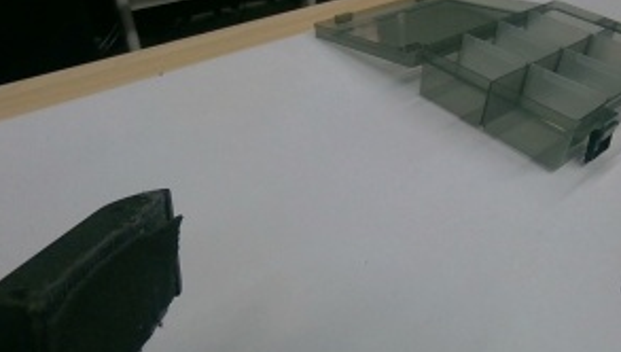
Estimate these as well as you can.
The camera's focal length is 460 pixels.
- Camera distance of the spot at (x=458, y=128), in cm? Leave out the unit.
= 33.6
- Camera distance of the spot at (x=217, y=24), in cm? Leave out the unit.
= 208.4
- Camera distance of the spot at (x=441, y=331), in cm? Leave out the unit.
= 21.3
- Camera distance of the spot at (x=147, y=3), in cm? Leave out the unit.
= 167.0
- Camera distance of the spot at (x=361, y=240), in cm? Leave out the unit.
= 25.7
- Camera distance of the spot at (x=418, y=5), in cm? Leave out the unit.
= 50.5
